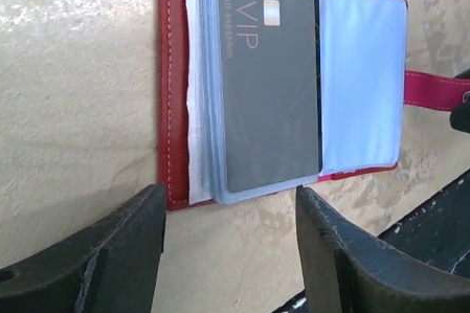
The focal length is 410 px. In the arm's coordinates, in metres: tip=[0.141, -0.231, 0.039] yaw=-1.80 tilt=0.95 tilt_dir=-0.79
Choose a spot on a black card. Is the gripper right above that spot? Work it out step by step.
Black card: pixel (269, 24)
Going straight down, the gripper lands at: (203, 185)
Error right in the picture ≈ 0.031 m
Error up in the picture ≈ 0.066 m
Picture right, in the arm's axes = (cos(yaw), sin(yaw)) = (cos(-1.80), sin(-1.80)) = (-0.227, -0.974)
Picture up, in the arm's axes = (-sin(yaw), cos(yaw)) = (0.974, -0.227)
Move = error right × picture right + error up × picture up = 0.031 × (-0.227, -0.974) + 0.066 × (0.974, -0.227) = (0.057, -0.045) m
Goal = tip + move = (0.141, -0.231) + (0.057, -0.045) = (0.198, -0.276) m
Distance to move = √(0.057² + (-0.045)²) = 0.073 m
Lined up (within 0.02 m)? 0.073 ≥ 0.02, so no
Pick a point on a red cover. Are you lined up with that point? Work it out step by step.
Red cover: pixel (429, 91)
Going straight down, the gripper lands at: (203, 185)
Error right in the picture ≈ 0.140 m
Error up in the picture ≈ 0.038 m
Picture right, in the arm's axes = (cos(yaw), sin(yaw)) = (cos(-1.80), sin(-1.80)) = (-0.227, -0.974)
Picture up, in the arm's axes = (-sin(yaw), cos(yaw)) = (0.974, -0.227)
Move = error right × picture right + error up × picture up = 0.140 × (-0.227, -0.974) + 0.038 × (0.974, -0.227) = (0.005, -0.145) m
Goal = tip + move = (0.141, -0.231) + (0.005, -0.145) = (0.146, -0.376) m
Distance to move = √(0.005² + (-0.145)²) = 0.145 m
Lined up (within 0.02 m)? 0.145 ≥ 0.02, so no
